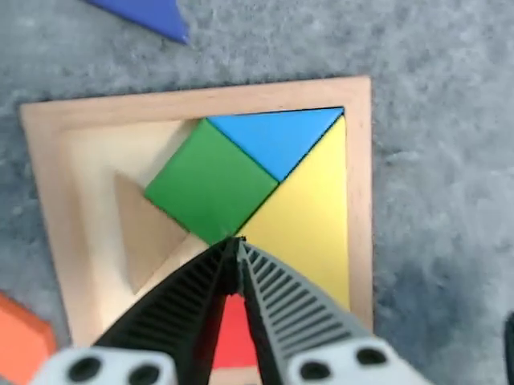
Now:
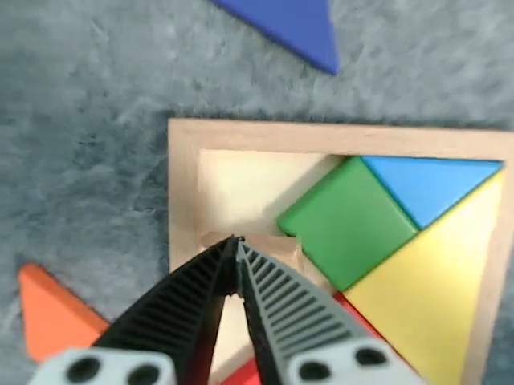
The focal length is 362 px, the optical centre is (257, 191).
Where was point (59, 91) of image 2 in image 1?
out of view
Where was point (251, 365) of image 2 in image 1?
hidden
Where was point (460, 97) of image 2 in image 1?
[315, 50]
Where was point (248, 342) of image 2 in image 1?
hidden
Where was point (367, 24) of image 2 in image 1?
out of view
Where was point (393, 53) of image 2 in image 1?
[243, 17]
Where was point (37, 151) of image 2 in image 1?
out of view
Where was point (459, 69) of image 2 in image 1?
[309, 24]
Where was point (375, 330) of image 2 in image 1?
hidden
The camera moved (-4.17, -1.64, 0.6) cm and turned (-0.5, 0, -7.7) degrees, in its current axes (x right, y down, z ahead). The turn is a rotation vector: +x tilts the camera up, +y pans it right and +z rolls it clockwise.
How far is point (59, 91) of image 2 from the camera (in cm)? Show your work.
Same point in image 1: out of view, so can't triangulate
Depth ≈ 12.3 cm
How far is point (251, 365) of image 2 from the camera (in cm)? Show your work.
Same point in image 1: hidden, so can't triangulate
Depth ≈ 13.9 cm
